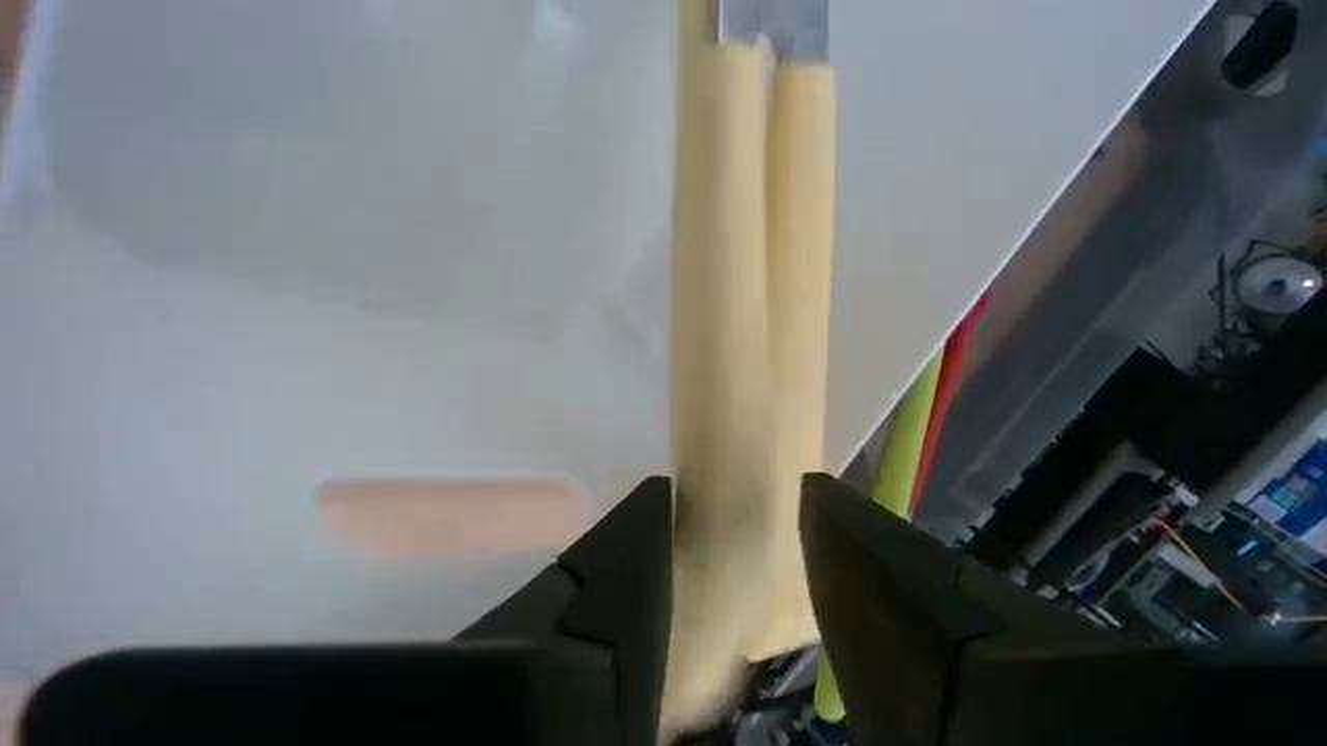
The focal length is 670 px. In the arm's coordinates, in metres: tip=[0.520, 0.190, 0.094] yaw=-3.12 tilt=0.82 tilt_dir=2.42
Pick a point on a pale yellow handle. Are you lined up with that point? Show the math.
Pale yellow handle: at (799, 177)
Going straight down, the gripper lands at: (730, 497)
Error right in the image ≈ 0.031 m
Error up in the image ≈ 0.036 m
Image right, in the arm's axes = (cos(yaw), sin(yaw)) = (cos(-3.12), sin(-3.12)) = (-1.000, -0.022)
Image up, in the arm's axes = (-sin(yaw), cos(yaw)) = (0.022, -1.000)
Move = error right × image right + error up × image up = 0.031 × (-1.000, -0.022) + 0.036 × (0.022, -1.000) = (-0.030, -0.037) m
New position = tip + move = (0.520, 0.190) + (-0.030, -0.037) = (0.490, 0.153) m
Distance to move = √((-0.030)² + (-0.037)²) = 0.048 m
Lined up (within 0.02 m)? 0.048 ≥ 0.02, so no
